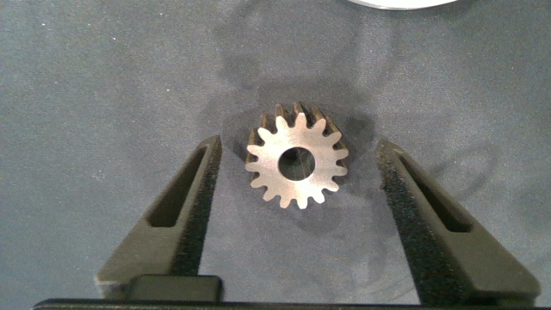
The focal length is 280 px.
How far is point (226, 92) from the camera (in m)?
0.13
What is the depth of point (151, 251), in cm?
6.9
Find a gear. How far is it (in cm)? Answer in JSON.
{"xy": [294, 138], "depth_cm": 10.8}
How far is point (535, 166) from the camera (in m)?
0.15
